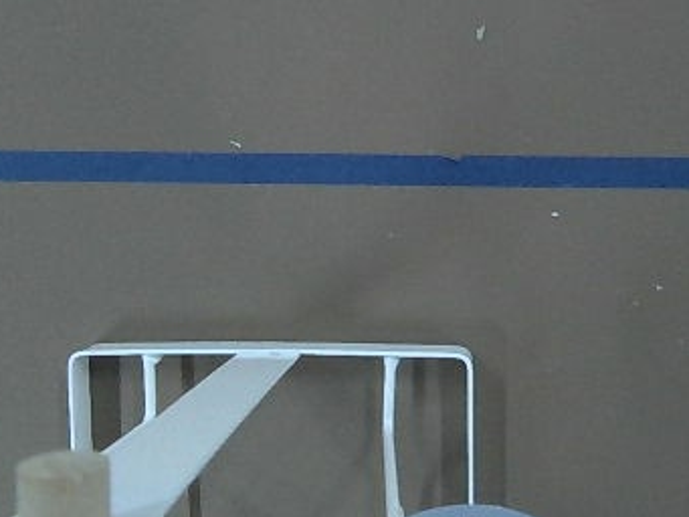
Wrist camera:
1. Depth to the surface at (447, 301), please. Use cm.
31.1
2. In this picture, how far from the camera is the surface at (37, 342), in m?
0.332
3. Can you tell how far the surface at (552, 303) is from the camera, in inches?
12.1
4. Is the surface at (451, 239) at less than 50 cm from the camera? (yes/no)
Yes
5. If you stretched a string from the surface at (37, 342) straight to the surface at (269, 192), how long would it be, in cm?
9.6
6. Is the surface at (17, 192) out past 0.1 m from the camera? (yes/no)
Yes
